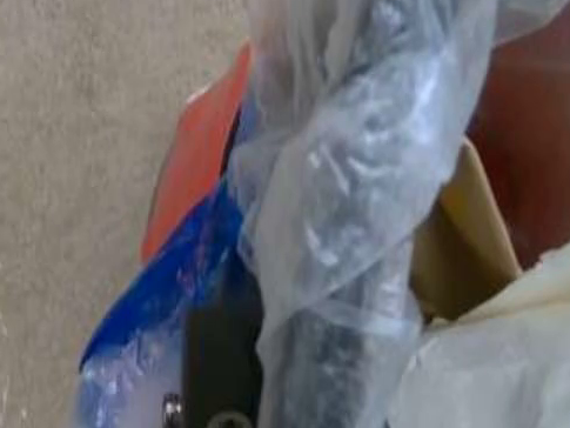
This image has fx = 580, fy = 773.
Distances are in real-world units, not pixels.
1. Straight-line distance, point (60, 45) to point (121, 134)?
6.9 cm
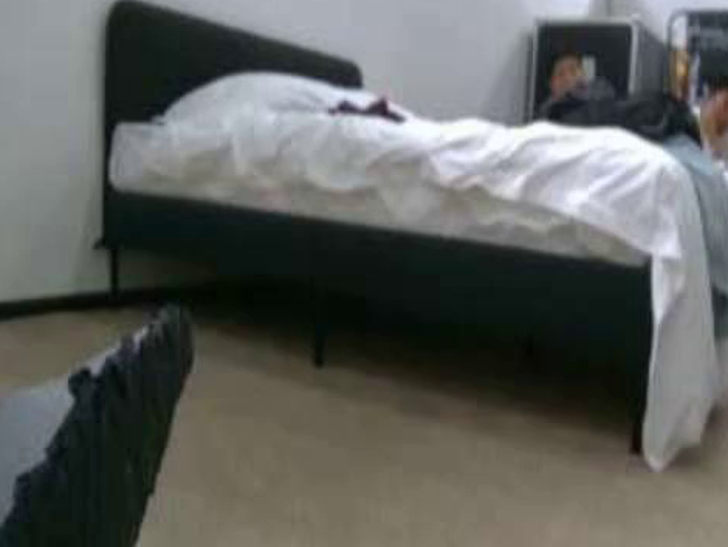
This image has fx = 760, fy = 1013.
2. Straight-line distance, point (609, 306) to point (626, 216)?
16.8 cm
